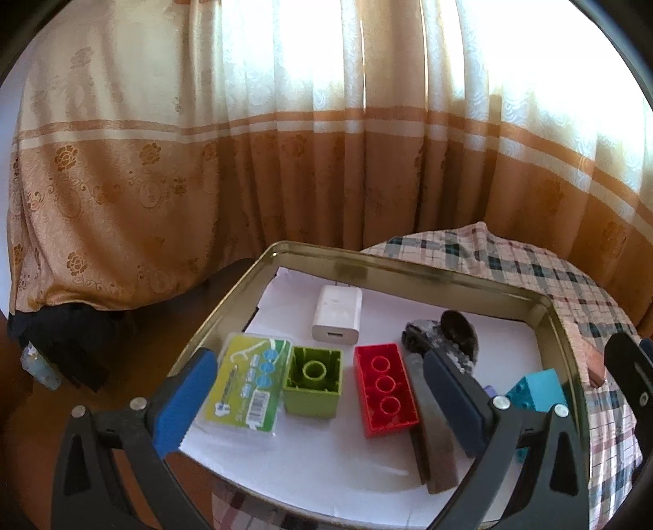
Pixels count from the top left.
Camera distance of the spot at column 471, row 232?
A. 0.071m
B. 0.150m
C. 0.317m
C. 0.317m
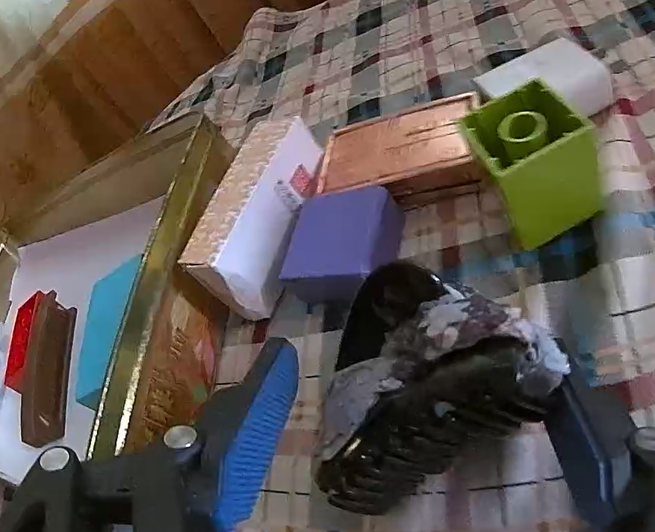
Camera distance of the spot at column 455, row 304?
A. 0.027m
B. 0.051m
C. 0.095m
C. 0.095m
